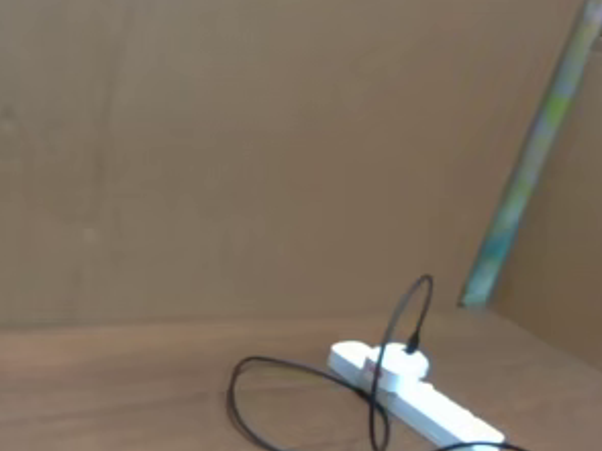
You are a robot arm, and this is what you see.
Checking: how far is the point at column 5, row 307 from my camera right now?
approx. 25.8 inches
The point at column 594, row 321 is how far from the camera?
approx. 41.5 inches
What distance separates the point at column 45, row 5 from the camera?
approx. 22.8 inches
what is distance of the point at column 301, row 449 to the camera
approx. 24.0 inches
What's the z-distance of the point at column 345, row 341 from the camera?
approx. 31.3 inches
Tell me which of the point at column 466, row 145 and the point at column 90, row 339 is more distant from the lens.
the point at column 466, row 145
